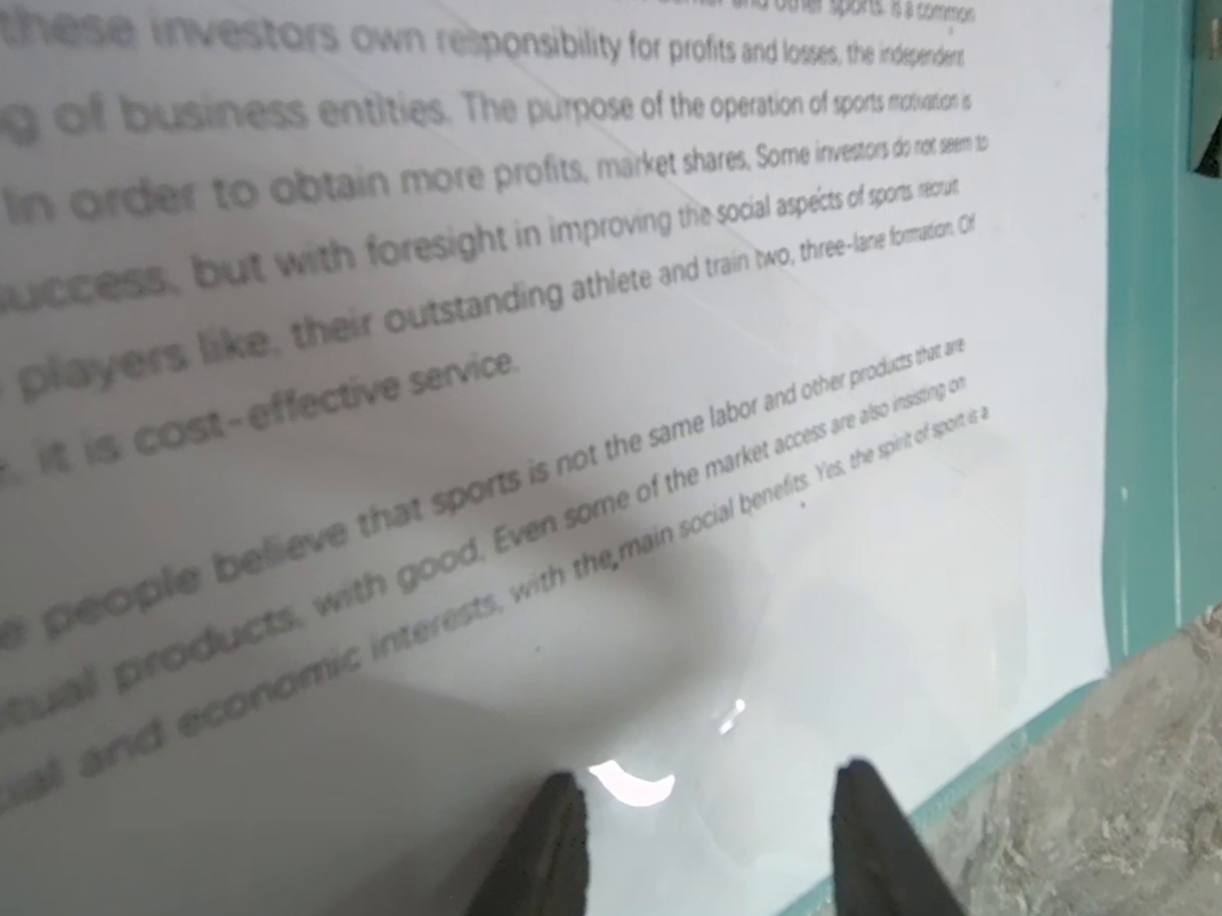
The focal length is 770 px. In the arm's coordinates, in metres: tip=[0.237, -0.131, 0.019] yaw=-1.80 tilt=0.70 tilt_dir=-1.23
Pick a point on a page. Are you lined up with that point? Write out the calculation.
Page: at (374, 165)
Where the gripper would land if lowered straight down: (646, 761)
Error right in the picture ≈ -0.033 m
Error up in the picture ≈ 0.071 m
Picture right, in the arm's axes = (cos(yaw), sin(yaw)) = (cos(-1.80), sin(-1.80)) = (-0.227, -0.974)
Picture up, in the arm's axes = (-sin(yaw), cos(yaw)) = (0.974, -0.227)
Move = error right * picture right + error up * picture up = -0.033 * (-0.227, -0.974) + 0.071 * (0.974, -0.227) = (0.077, 0.016) m
Target = tip + move = (0.237, -0.131) + (0.077, 0.016) = (0.314, -0.115) m
Length of the move = sqrt(0.077^2 + 0.016^2) = 0.079 m
Lined up (within 0.02 m)? 0.079 >= 0.02, so no
